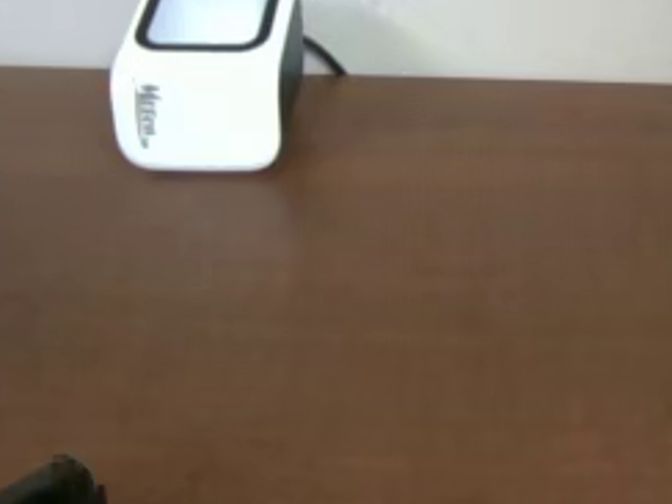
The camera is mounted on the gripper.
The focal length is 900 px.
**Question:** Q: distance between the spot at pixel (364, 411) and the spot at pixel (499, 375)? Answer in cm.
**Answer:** 6 centimetres

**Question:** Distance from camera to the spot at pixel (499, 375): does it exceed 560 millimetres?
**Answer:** Nope

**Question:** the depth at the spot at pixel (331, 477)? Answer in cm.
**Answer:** 33 centimetres

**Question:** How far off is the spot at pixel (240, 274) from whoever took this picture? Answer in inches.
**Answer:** 17 inches

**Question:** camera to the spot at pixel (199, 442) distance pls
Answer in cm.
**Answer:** 35 centimetres

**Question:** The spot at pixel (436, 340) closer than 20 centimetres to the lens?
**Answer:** Nope

